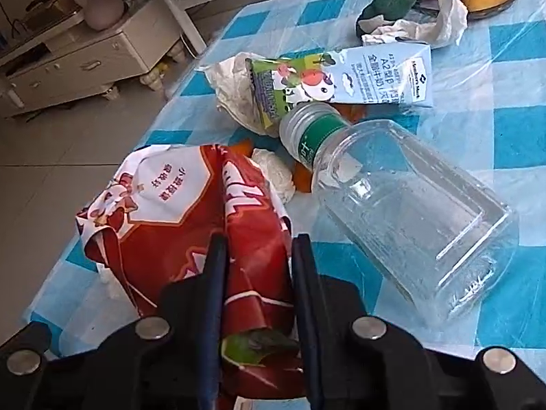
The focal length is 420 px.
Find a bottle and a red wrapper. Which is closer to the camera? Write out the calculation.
Bottle: at (405, 214), depth ~ 17.6 cm
Red wrapper: at (186, 228), depth ~ 13.4 cm
Comparison: 13.4 < 17.6
Closer: red wrapper
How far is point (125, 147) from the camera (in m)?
1.453
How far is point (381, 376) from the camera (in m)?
0.065
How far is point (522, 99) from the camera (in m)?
0.257
